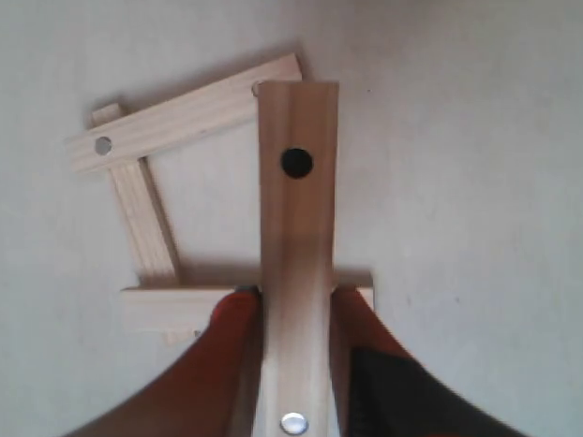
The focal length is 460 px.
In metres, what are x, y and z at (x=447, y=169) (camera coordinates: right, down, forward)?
(0.061, -0.019, 0.181)

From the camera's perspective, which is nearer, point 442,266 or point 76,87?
point 442,266

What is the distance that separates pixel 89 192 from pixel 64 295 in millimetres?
56

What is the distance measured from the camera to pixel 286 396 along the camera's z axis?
7.2 cm

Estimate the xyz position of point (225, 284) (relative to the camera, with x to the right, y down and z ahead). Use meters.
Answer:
(-0.030, 0.030, 0.213)

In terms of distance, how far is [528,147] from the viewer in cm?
17.2

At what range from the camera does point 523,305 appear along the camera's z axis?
7.05 inches

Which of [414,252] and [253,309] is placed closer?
[253,309]

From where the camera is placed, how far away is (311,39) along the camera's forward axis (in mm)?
191

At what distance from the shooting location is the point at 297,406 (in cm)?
10.8

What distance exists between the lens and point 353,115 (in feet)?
0.62

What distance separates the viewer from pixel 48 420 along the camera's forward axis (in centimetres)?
25.2

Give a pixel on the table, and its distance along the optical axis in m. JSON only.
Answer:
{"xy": [482, 161], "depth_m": 0.177}

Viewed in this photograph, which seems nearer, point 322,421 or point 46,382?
point 322,421

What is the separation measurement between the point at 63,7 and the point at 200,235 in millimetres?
131

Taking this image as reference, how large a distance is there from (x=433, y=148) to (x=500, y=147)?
24 mm

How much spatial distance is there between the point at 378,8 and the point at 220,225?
11.4cm

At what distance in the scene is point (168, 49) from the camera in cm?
21.0
